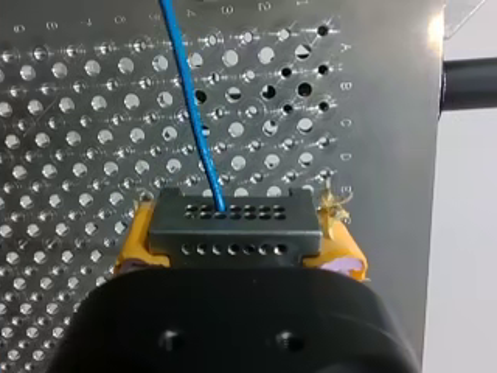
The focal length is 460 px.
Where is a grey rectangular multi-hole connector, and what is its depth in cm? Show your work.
Location: (263, 233)
Opposite edges: (151, 227), (319, 227)
Span in pixels = 319 − 151 = 168 px
Physical span ≈ 4.2 cm
Distance = focal length × physical span / span in pixels = 460 × 4.2 / 168 = 11.5 cm
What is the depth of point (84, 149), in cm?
28.9
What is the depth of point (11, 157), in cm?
29.6
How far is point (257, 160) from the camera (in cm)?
28.0
